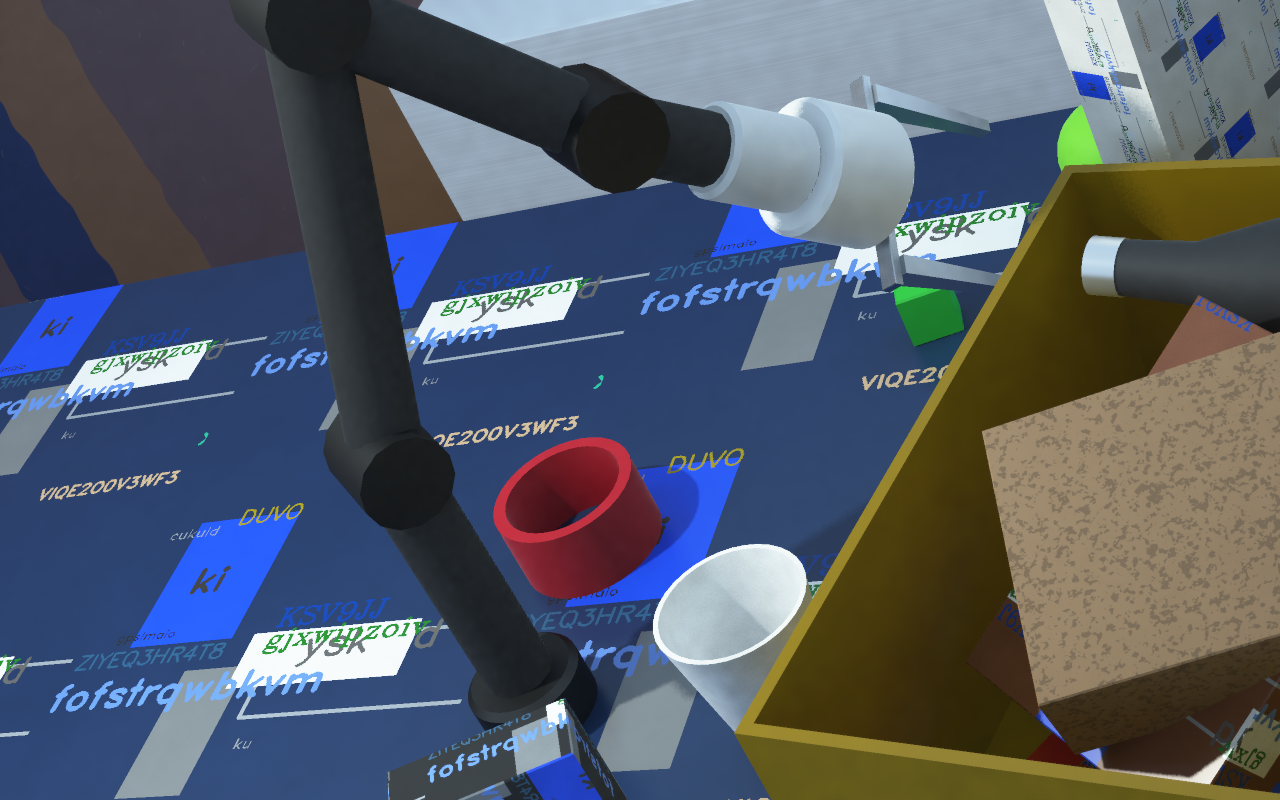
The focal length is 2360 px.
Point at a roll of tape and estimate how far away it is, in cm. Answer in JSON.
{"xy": [590, 540], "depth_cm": 140.4}
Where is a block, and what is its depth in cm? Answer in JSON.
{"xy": [928, 313], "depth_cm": 146.6}
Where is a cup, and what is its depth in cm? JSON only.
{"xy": [732, 622], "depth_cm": 129.0}
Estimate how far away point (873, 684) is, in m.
1.10
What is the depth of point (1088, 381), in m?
1.27
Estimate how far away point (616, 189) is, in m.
1.19
